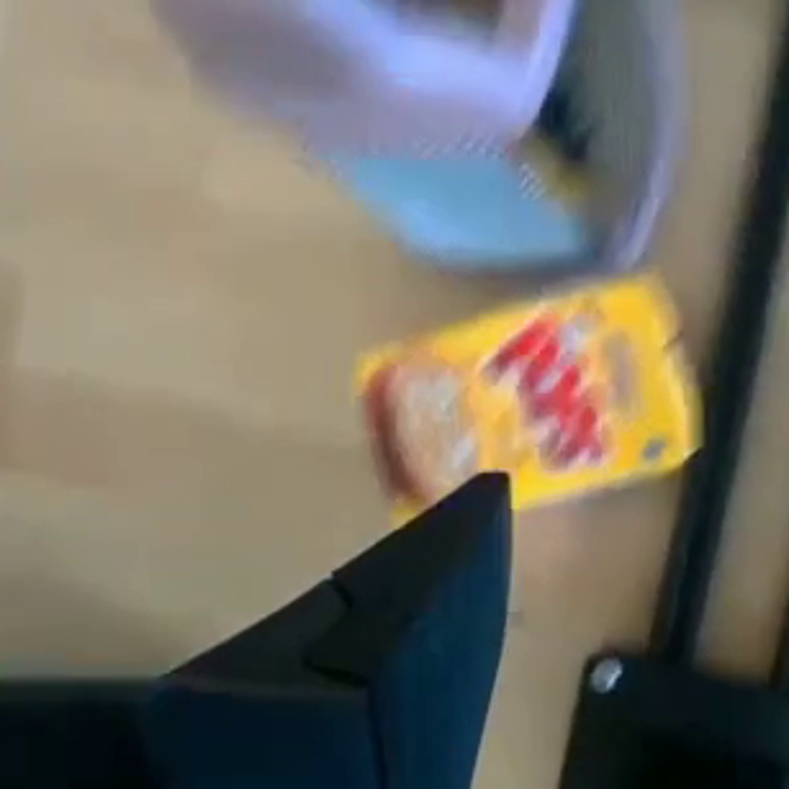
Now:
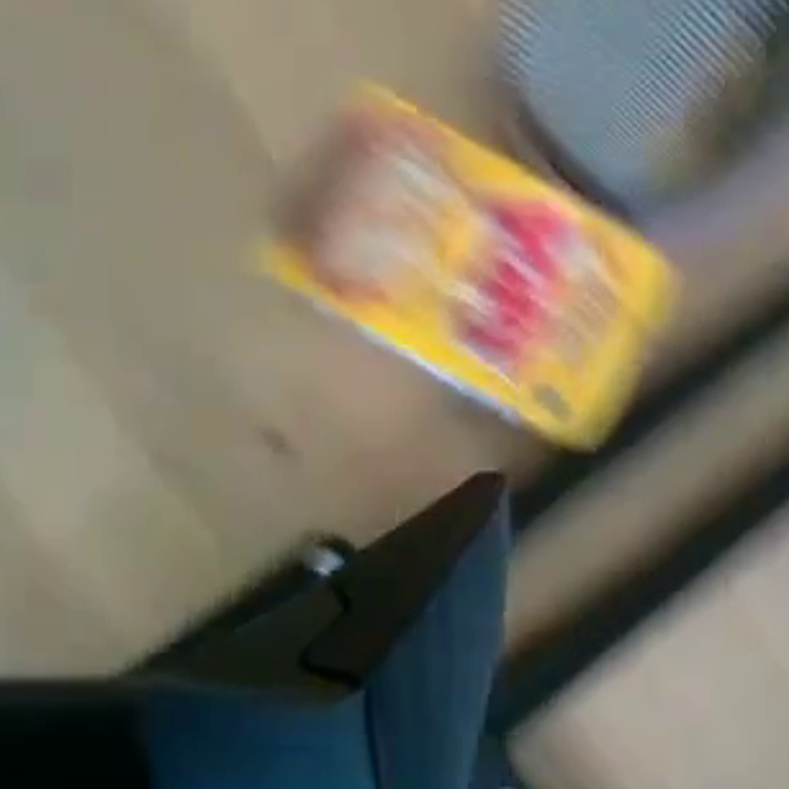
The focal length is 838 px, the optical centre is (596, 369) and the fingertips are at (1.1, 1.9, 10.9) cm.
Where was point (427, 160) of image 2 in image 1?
[429, 372]
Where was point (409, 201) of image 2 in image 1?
[444, 407]
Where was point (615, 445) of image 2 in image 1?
[725, 433]
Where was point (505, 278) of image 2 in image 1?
[546, 396]
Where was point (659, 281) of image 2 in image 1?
[652, 295]
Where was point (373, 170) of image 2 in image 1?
[404, 412]
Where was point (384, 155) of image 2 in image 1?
[401, 396]
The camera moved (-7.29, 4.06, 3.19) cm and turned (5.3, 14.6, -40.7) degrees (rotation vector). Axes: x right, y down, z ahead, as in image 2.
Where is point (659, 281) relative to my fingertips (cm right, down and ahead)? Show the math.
In image 1: (652, 295)
Lens distortion: small
With the camera's turn undone = (652, 295) rotated by (-5.3, -14.6, 40.7) degrees = (463, 348)
Parallax in x = 463 - 659 = -196 px
Pixels from centre = 463 - 596 = -133 px
Depth = (focal length · move right - pixels from centre · move ahead) / parallax = (838 · (-7.29) - (-133) · 3.19) / (-196) = (-6109.02 - (-424.27)) / (-196) = -5684.75 / (-196) = 29.0 cm
Right of the camera = (x - centre x) · depth / focal length = (659 - 596) · 29.0 / 838 = 2.2 cm
Down from the camera = (y - centre y) · depth / focal length = (281 - 369) · 29.0 / 838 = -3.0 cm
Offset = (right, down, depth) - fingertips = (2.2, -3.0, 29.0) - (1.1, 1.9, 10.9) = (1.1, -4.9, 18.1) cm
Is that point where the fingertips would close? no
